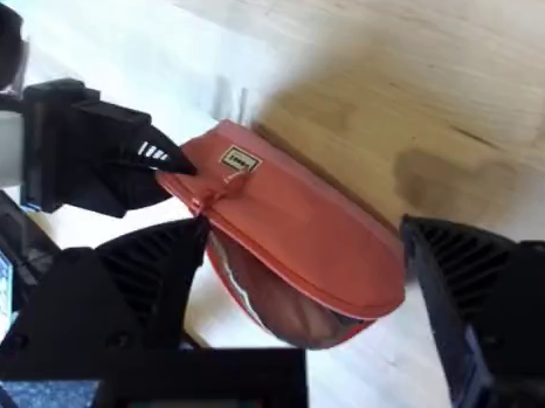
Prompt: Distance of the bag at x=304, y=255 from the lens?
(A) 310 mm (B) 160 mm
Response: A

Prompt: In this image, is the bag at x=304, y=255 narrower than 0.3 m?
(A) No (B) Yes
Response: B

